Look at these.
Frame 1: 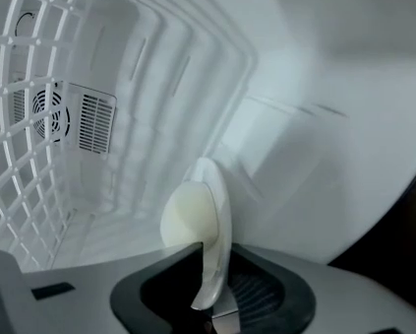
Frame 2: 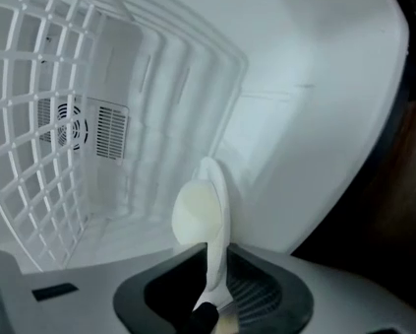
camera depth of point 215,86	0.211 m.
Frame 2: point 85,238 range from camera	0.224 m.
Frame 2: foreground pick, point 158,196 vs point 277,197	Point 277,197.
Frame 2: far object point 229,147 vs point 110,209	Point 110,209.
